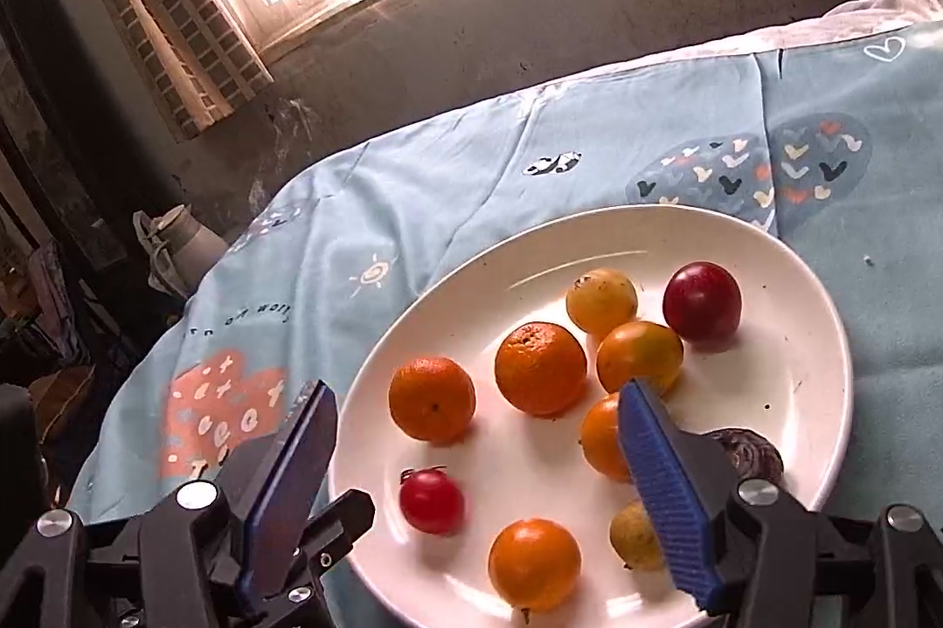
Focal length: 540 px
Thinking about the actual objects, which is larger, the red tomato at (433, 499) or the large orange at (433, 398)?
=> large orange
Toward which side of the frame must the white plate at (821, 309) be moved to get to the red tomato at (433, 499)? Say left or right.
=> left
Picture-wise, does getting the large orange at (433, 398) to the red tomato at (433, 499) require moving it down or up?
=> down
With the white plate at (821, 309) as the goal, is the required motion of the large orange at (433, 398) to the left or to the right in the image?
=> right
